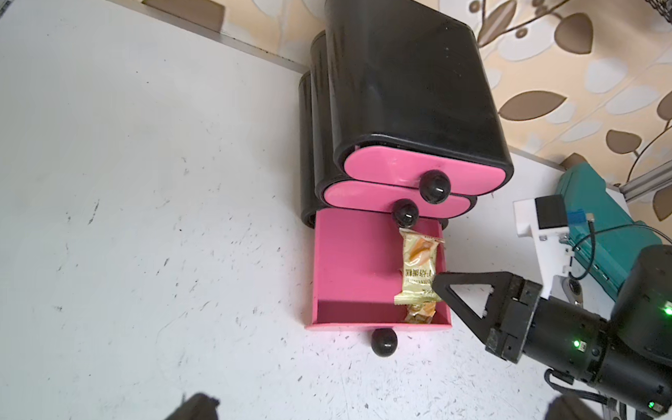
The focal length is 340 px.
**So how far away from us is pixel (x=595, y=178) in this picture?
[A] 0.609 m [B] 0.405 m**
[A]

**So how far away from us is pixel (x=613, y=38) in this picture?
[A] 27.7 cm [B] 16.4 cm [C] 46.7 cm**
[C]

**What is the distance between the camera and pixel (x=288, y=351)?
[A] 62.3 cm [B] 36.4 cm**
[B]

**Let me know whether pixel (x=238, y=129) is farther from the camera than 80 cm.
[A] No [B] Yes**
[A]

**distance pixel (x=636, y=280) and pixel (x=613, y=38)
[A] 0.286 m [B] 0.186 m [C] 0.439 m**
[C]

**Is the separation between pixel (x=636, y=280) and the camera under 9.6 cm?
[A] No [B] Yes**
[A]

